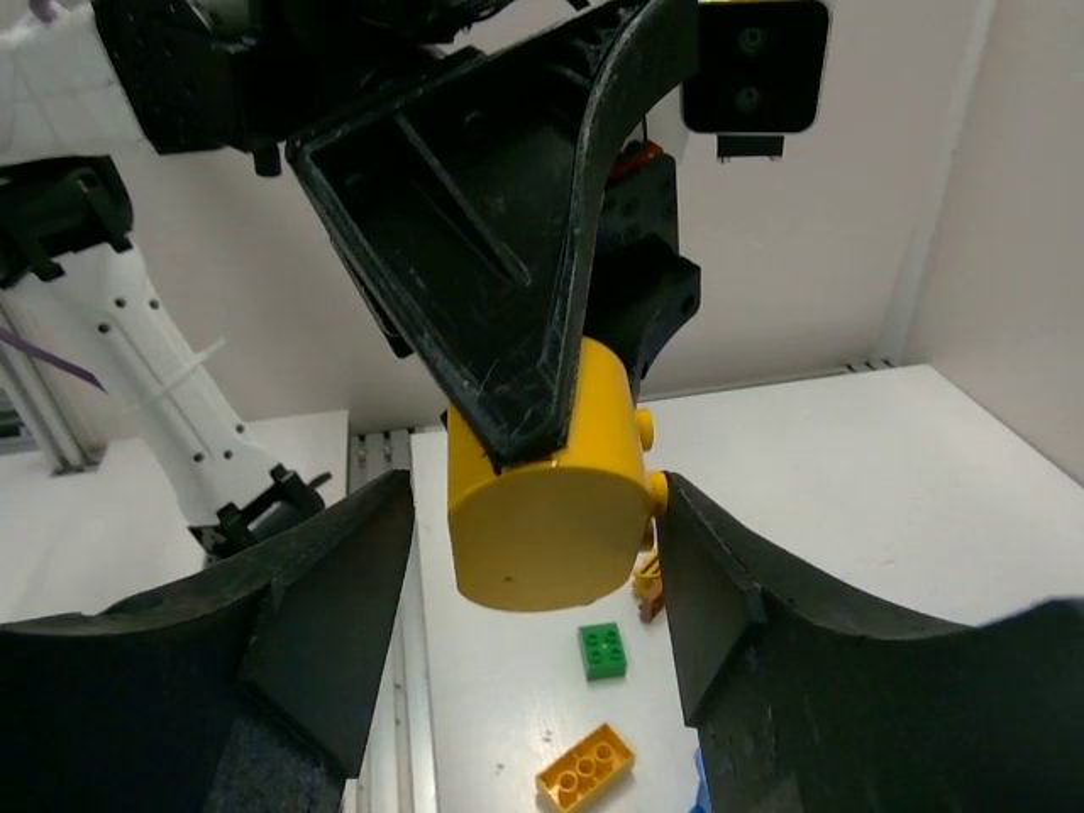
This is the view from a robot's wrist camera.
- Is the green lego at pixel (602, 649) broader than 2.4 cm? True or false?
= true
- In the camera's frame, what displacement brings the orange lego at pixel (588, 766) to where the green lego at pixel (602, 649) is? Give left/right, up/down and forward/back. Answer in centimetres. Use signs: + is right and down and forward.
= [1.4, -5.3, 7.5]
